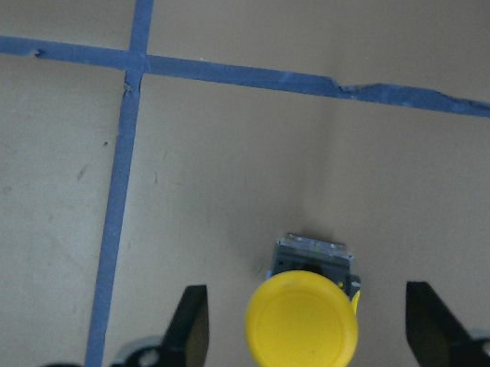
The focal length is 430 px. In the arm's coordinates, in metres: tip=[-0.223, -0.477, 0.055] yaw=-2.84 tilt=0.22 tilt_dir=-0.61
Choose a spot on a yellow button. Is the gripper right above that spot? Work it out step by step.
Yellow button: pixel (301, 326)
Spot straight below the gripper: (305, 302)
Offset right in the image ≈ 0.000 m
Offset up in the image ≈ -0.004 m
Image right, in the arm's axes = (cos(yaw), sin(yaw)) = (cos(-2.84), sin(-2.84)) = (-0.955, -0.297)
Image up, in the arm's axes = (-sin(yaw), cos(yaw)) = (0.297, -0.955)
Move = offset right × image right + offset up × image up = 0.000 × (-0.955, -0.297) + (-0.004) × (0.297, -0.955) = (-0.001, 0.004) m
Target = tip + move = (-0.223, -0.477) + (-0.001, 0.004) = (-0.224, -0.473) m
Length of the move = √((-0.001)² + 0.004²) = 0.004 m
Lined up (within 0.02 m)? 0.004 < 0.02, so yes
